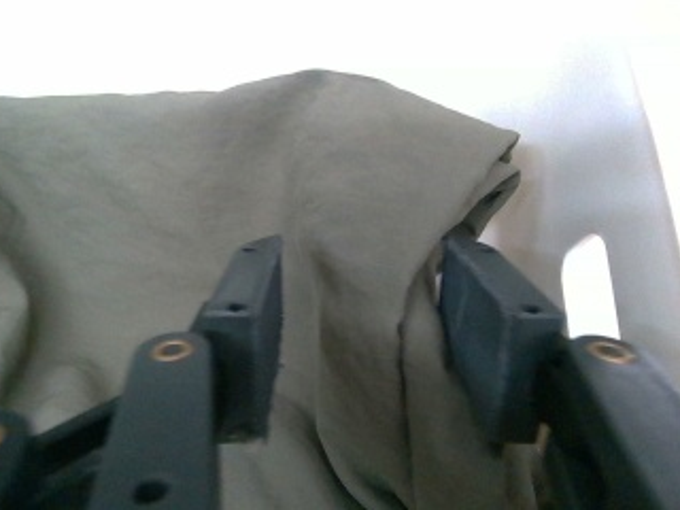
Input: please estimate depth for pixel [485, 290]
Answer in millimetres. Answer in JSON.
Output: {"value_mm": 80}
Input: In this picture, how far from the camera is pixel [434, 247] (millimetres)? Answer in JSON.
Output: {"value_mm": 100}
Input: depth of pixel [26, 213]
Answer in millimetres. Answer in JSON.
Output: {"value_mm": 154}
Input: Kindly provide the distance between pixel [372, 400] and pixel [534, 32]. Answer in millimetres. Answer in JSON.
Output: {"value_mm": 199}
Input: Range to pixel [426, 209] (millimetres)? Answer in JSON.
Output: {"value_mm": 100}
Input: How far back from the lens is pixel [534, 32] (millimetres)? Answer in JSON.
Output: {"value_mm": 217}
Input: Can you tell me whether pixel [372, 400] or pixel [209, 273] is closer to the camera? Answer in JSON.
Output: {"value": "pixel [372, 400]"}
